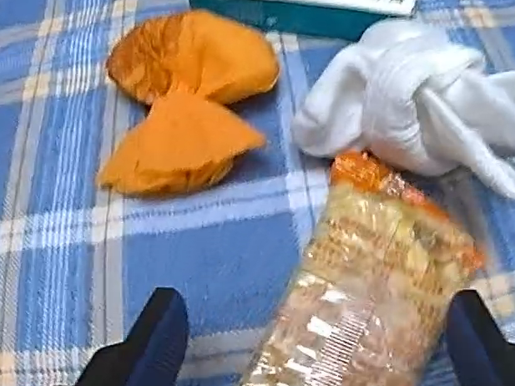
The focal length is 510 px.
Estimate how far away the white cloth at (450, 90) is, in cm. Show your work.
True size ≈ 3.7 cm
Opposite edges: (432, 174), (461, 46)
Size in pixels = √((461 − 432)² + (174 − 46)²) = 131 px
Depth = focal length × true size / size in pixels = 510 × 3.7 / 131 = 14.4 cm
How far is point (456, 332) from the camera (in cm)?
10.8
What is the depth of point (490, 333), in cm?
9.7
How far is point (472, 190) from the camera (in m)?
0.161
